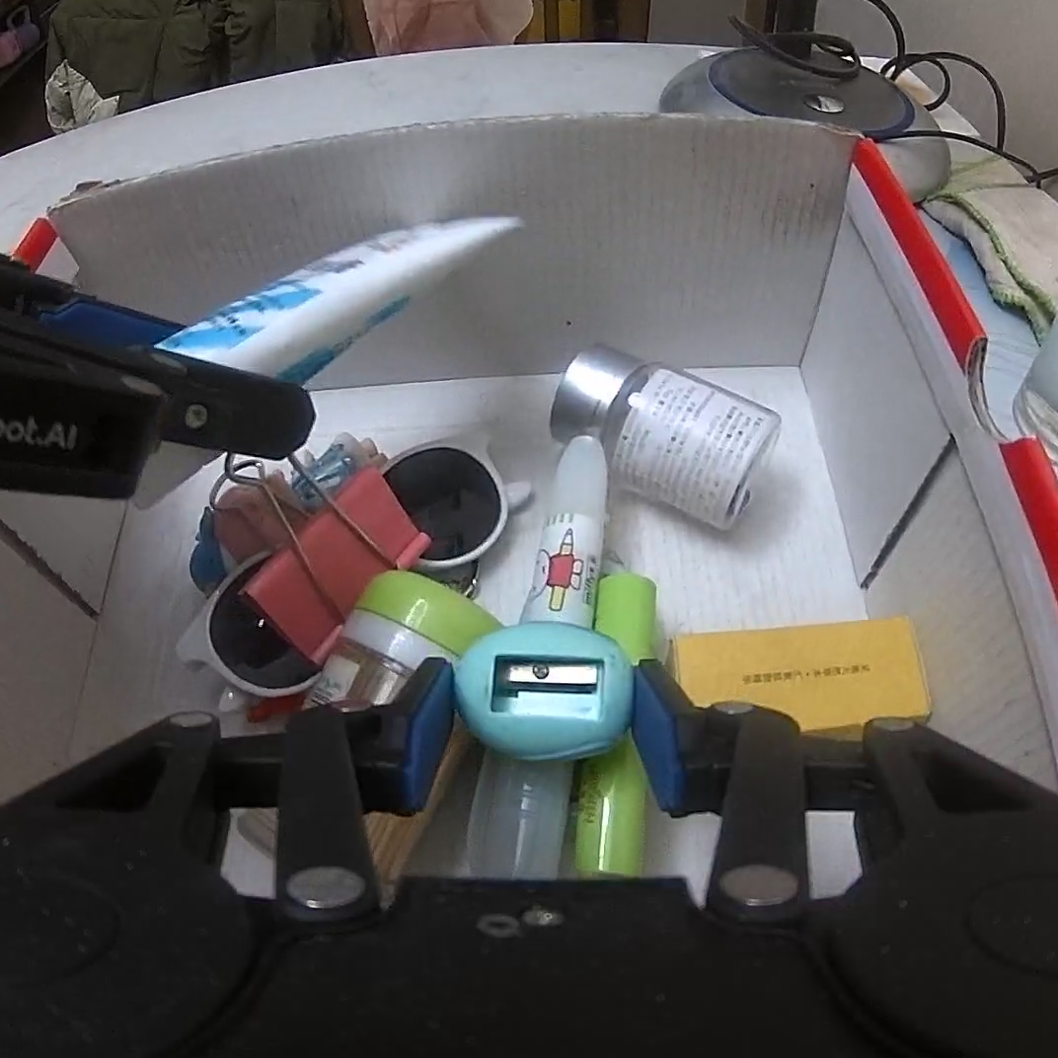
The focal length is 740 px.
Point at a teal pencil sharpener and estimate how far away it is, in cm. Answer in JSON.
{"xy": [542, 695], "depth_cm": 13.9}
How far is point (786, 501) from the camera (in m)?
0.252
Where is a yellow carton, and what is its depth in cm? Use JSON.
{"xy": [798, 685], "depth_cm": 18.2}
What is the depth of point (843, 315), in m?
0.232
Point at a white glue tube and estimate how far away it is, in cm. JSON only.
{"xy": [571, 552], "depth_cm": 20.5}
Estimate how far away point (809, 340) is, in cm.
27.1
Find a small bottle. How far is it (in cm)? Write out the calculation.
Location: (680, 443)
Edge pixels: (555, 393), (752, 471)
Apparent size = sqrt((752 - 555)^2 + (471 - 393)^2) = 212 px
Real size: about 6.8 cm
Depth = focal length * real size / apparent size = 740 * 6.8 / 212 = 23.7 cm
